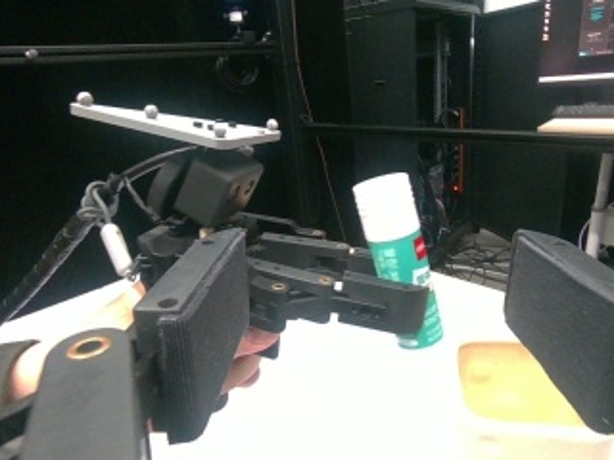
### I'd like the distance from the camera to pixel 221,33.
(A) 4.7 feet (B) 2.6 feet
(A) 4.7 feet

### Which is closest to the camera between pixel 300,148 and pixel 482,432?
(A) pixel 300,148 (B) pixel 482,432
(B) pixel 482,432

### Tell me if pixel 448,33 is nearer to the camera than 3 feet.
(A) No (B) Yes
(A) No

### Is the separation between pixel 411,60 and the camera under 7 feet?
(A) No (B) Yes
(B) Yes

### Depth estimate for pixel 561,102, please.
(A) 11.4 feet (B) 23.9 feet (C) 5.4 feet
(C) 5.4 feet

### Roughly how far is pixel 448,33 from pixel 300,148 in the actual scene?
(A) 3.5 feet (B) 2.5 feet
(A) 3.5 feet

